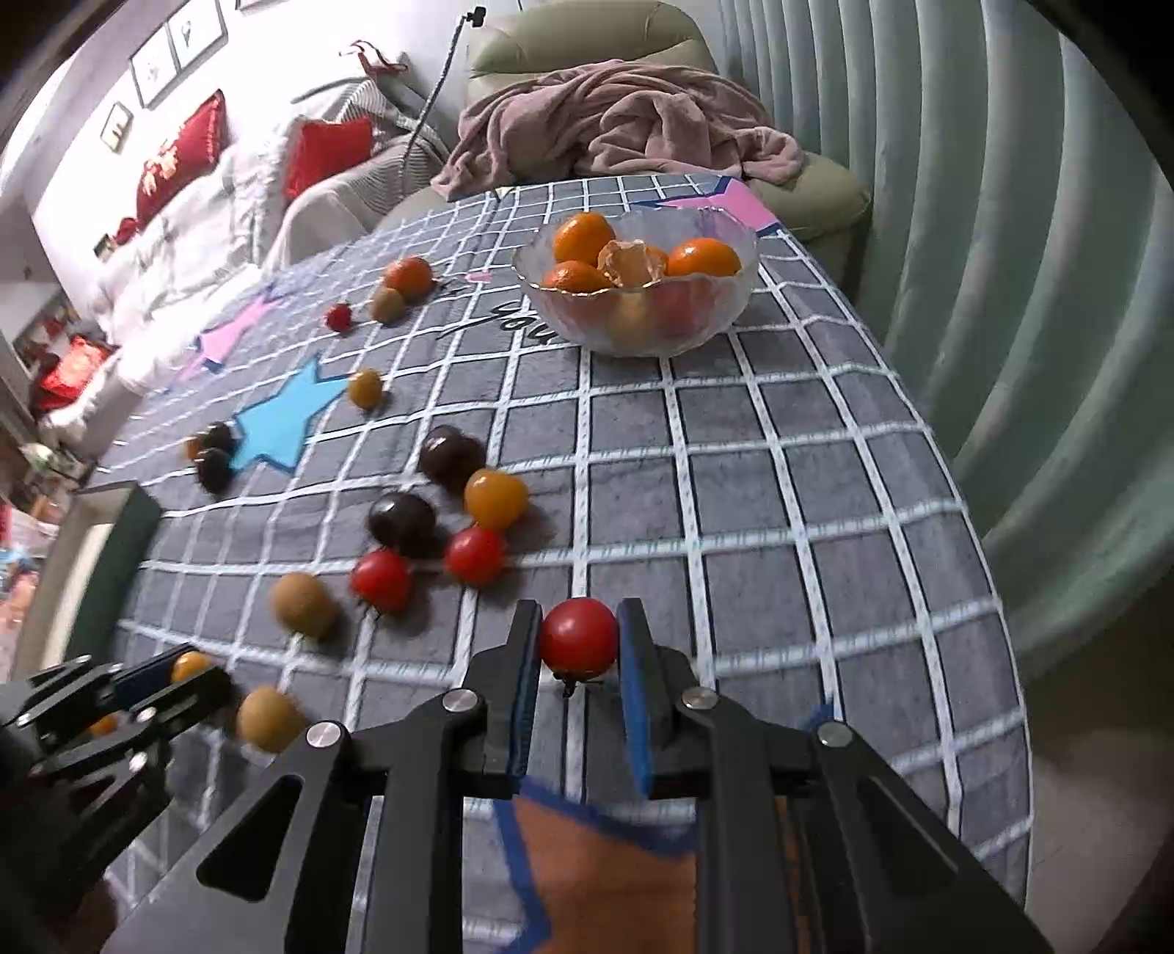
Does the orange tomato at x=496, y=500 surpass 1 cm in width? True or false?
True
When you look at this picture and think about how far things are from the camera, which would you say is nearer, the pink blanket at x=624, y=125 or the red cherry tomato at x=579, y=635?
red cherry tomato
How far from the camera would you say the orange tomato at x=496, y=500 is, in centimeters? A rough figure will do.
16
